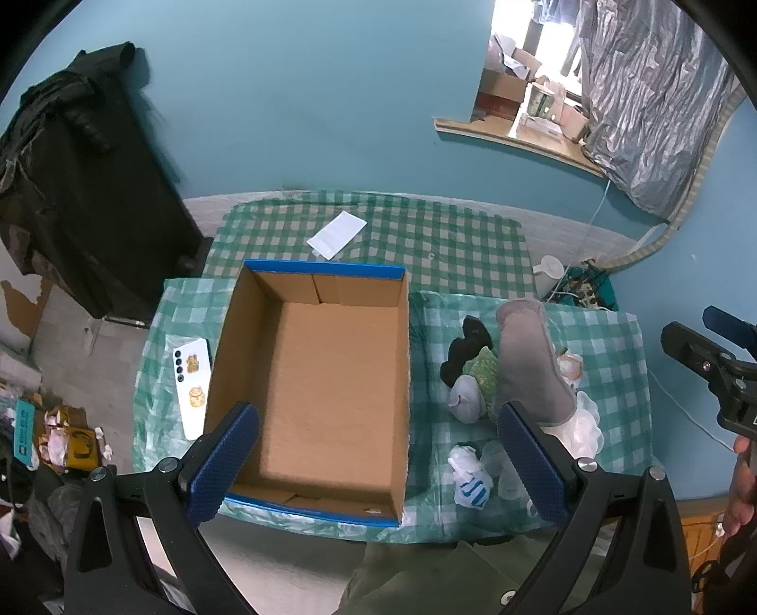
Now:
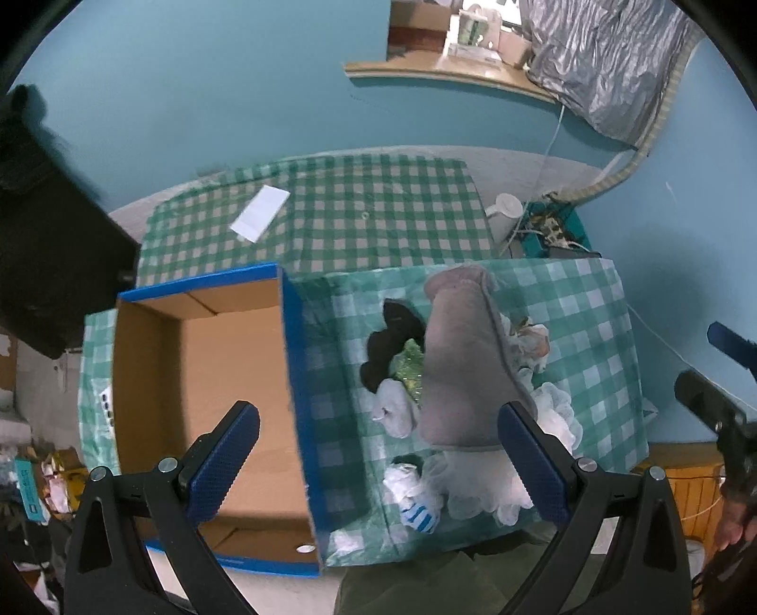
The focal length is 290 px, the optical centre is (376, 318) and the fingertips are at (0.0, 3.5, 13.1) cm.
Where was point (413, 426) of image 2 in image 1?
[480, 414]
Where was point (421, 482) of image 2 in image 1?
[480, 462]
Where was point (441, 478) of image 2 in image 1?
[495, 459]
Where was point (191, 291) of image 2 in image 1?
[315, 273]
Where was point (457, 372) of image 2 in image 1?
[525, 374]
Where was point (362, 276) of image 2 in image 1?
[448, 296]
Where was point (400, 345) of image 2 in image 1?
[474, 352]
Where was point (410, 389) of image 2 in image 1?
[481, 384]
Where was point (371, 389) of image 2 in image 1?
[448, 383]
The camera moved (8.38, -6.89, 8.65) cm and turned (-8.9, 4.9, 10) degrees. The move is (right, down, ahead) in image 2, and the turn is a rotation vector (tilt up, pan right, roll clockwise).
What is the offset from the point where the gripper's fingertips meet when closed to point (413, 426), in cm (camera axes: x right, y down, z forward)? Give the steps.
In image 1: (480, 414)
Lens distortion: small
With the camera's turn undone = (480, 414) rotated by (8.9, -4.9, -10) degrees = (460, 348)
Disparity in y = 348 - 426 = -78 px
Pixels from centre = 348 - 318 = 30 px
Depth = (focal length * move down - pixels from centre * move ahead) / disparity = (290 * (-6.89) - 30 * 8.65) / (-78) = (-1998.1 - 259.5) / (-78) = -2257.6 / (-78) = 28.9 cm
Right of the camera: about 3.9 cm
Down from the camera: about 11.3 cm
Offset = (right, down, depth) - fingertips = (3.9, 11.3, 28.9) - (0.0, 3.5, 13.1) = (3.9, 7.8, 15.8) cm
Between the fingers? no
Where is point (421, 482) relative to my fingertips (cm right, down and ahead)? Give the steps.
In image 1: (480, 462)
Lens distortion: significant, but it mostly cancels in the depth
With the camera's turn undone = (480, 462) rotated by (8.9, -4.9, -10) degrees = (465, 390)
Disparity in y = 390 - 482 = -92 px
Pixels from centre = 390 - 318 = 72 px
Depth = (focal length * move down - pixels from centre * move ahead) / disparity = (290 * (-6.89) - 72 * 8.65) / (-92) = (-1998.1 - 622.8) / (-92) = -2620.9 / (-92) = 28.5 cm
Right of the camera: about 5.0 cm
Down from the camera: about 18.3 cm
Offset = (right, down, depth) - fingertips = (5.0, 18.3, 28.5) - (0.0, 3.5, 13.1) = (5.0, 14.8, 15.4) cm
Between the fingers? no
